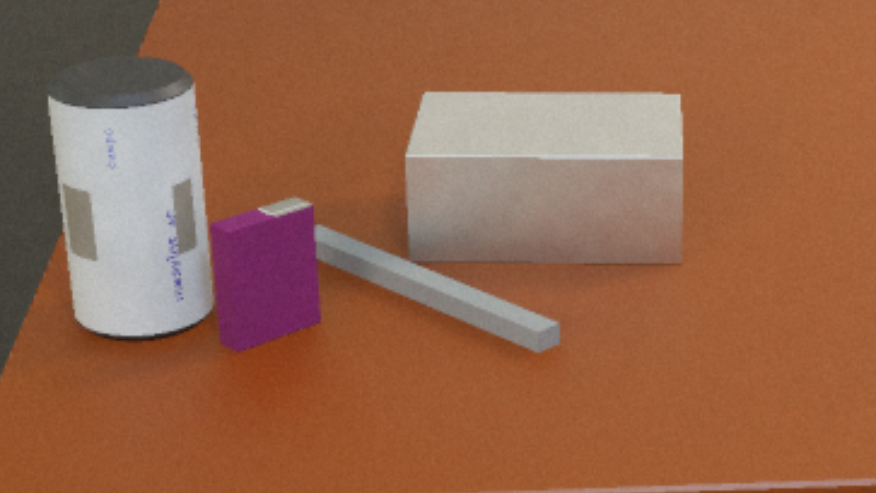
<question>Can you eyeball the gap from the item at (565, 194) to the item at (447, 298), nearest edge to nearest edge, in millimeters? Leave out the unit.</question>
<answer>15</answer>
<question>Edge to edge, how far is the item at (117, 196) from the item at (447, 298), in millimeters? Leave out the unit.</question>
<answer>70</answer>
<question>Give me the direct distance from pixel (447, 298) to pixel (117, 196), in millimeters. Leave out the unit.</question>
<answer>165</answer>
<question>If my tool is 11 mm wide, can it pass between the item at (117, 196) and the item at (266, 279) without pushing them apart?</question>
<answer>yes</answer>
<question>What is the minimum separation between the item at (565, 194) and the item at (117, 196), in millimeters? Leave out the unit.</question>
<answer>106</answer>
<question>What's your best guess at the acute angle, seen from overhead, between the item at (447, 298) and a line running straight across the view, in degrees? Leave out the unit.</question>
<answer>48</answer>
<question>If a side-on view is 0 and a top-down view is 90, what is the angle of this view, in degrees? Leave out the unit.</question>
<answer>23</answer>
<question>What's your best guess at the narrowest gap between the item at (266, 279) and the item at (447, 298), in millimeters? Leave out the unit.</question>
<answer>49</answer>
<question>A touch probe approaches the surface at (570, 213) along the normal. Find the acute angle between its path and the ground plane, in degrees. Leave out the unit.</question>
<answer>0</answer>
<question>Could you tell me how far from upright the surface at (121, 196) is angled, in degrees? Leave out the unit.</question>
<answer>0</answer>
